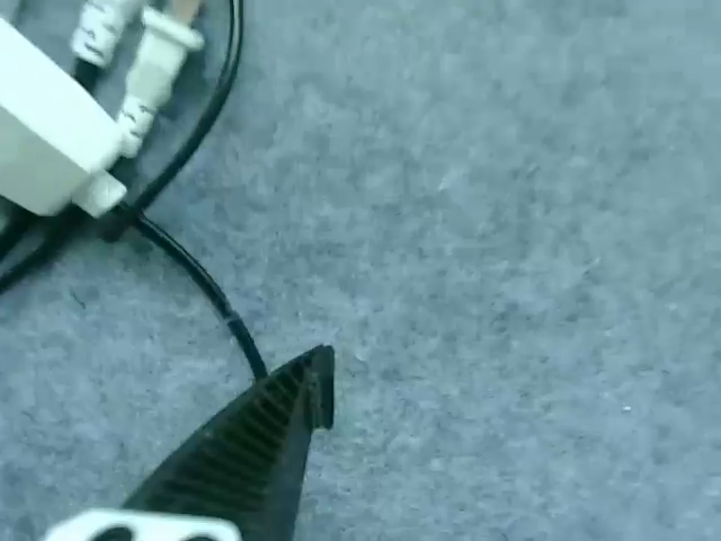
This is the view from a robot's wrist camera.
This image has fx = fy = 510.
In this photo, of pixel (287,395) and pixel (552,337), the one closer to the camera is pixel (287,395).
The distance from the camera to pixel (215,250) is 147mm.
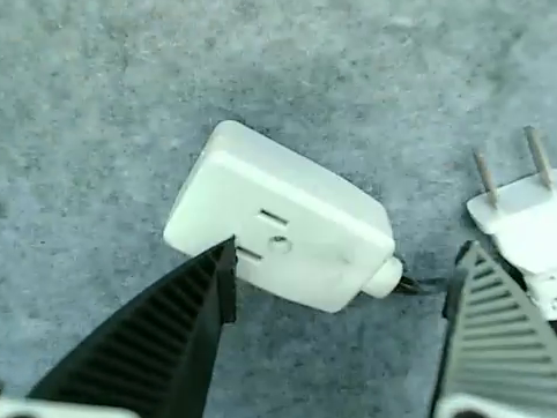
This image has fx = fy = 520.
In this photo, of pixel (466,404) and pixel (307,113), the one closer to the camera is pixel (466,404).
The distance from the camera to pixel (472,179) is 135mm.
